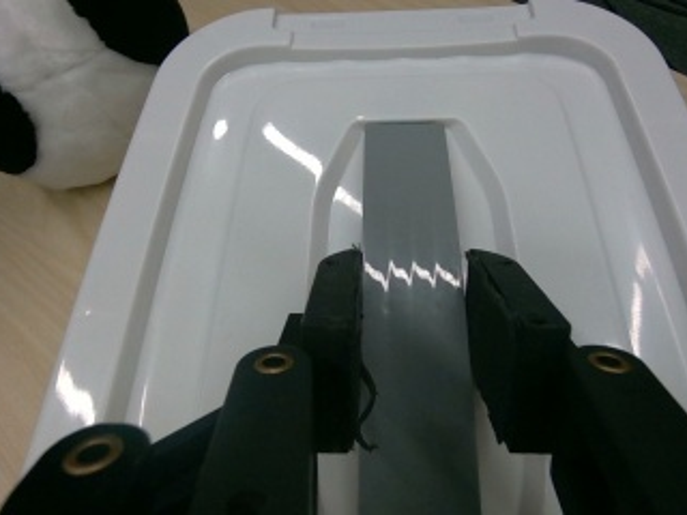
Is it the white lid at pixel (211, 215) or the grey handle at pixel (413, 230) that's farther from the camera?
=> white lid
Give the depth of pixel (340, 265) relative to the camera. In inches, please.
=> 4.6
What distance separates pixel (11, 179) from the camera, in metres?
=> 0.329
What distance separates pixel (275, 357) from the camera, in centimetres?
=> 7.7
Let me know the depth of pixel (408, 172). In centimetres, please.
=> 16.1
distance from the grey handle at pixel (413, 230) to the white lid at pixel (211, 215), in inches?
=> 3.3
